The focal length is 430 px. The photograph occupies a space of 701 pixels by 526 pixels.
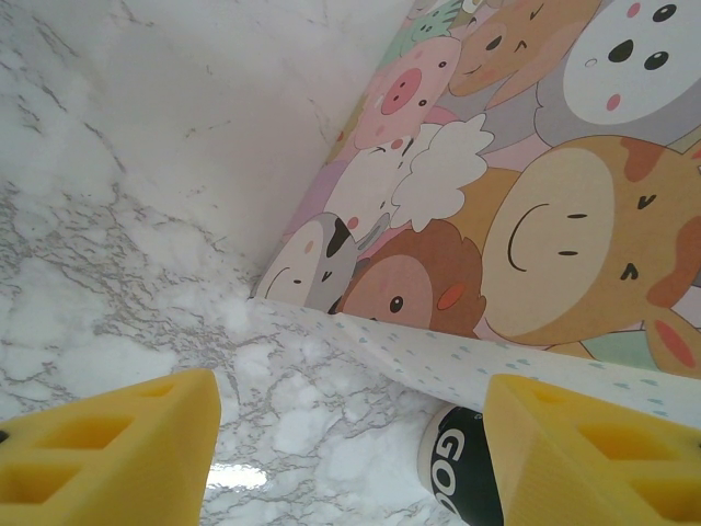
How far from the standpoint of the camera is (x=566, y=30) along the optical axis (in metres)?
0.135

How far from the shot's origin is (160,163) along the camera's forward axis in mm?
165

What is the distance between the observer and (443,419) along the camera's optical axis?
0.273 meters

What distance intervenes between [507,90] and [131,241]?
0.474ft

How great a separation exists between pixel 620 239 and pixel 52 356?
0.174 meters

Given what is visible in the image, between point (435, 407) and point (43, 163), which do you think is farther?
point (435, 407)

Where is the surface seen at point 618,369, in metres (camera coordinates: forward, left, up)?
(0.085, -0.054, -0.022)

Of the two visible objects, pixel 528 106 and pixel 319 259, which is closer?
pixel 528 106

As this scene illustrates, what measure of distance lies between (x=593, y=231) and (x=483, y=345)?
37 millimetres

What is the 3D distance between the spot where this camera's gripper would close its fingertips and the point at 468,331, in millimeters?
34

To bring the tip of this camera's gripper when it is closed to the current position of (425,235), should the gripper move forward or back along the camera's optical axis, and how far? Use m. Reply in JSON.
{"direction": "forward", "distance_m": 0.040}

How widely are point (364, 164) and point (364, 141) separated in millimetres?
18

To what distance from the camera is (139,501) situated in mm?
63

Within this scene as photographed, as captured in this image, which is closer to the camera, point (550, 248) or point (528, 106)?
point (550, 248)

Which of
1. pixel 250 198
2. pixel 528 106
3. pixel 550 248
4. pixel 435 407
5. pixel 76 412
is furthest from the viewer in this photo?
pixel 435 407

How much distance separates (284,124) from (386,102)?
49 millimetres

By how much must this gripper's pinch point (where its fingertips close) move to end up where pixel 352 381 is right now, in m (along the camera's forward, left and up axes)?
(0.139, -0.001, -0.036)

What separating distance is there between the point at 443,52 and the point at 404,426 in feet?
0.688

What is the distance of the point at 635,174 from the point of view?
9.6 cm

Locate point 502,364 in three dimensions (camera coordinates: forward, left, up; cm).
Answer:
(11.4, -4.1, -2.7)

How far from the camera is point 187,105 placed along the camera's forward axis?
0.171 m

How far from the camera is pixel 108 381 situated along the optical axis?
15.7cm

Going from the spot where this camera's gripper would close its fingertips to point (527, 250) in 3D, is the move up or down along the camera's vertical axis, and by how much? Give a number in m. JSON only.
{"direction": "up", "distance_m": 0.033}

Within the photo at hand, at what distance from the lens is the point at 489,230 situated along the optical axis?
118 mm

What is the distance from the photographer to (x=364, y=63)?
0.229 metres

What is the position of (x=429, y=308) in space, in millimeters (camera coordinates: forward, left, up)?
(120, -23, -13)

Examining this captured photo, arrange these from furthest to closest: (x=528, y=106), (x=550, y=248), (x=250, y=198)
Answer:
(x=250, y=198) > (x=528, y=106) > (x=550, y=248)
